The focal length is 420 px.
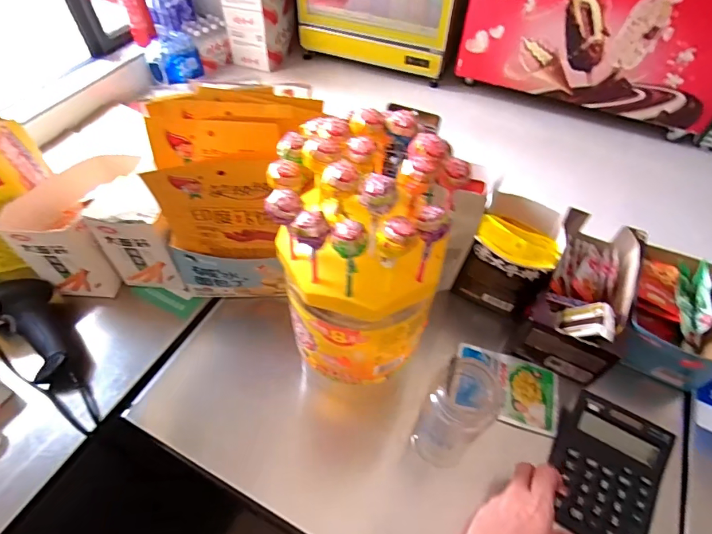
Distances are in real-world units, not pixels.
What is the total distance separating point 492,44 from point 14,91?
219.9cm

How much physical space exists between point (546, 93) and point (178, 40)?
1.91m

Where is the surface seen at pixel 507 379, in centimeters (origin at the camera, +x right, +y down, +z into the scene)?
(18.8, 13.9, 52.1)

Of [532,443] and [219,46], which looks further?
[219,46]

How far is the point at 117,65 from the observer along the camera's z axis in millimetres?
2041

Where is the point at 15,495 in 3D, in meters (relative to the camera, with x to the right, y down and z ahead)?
(-0.432, 0.290, 0.534)

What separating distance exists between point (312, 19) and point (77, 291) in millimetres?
2218

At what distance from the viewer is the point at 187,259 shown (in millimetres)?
504

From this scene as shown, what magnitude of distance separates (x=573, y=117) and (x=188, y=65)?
6.685ft

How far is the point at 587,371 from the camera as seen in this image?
0.50 metres

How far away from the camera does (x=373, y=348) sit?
37.9cm

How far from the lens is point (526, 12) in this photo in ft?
6.54

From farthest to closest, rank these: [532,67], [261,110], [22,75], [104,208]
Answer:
1. [532,67]
2. [22,75]
3. [104,208]
4. [261,110]

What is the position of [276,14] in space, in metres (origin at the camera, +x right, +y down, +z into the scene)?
(-0.422, -1.345, 2.239)

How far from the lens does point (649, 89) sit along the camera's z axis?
204.1 centimetres

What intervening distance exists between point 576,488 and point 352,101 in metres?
2.48

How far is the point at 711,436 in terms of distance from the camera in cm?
49.6

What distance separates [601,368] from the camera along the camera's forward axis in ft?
1.59

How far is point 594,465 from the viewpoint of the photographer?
1.482 feet

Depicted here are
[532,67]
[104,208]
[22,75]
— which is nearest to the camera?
[104,208]

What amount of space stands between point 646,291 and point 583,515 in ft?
0.96

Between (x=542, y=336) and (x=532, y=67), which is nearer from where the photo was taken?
(x=542, y=336)

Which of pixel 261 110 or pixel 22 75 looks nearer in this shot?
pixel 261 110
